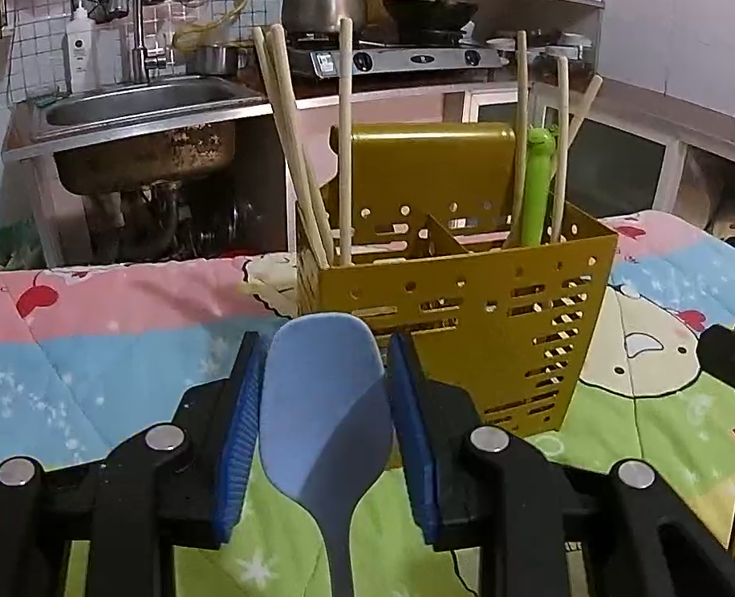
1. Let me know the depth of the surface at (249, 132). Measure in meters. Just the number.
1.166
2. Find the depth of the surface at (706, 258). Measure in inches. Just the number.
17.1
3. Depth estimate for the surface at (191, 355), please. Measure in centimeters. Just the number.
31.7
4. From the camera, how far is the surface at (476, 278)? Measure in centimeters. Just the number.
20.9
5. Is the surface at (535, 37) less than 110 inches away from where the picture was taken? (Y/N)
Y
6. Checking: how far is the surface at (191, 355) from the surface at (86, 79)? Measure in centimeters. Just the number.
123.2
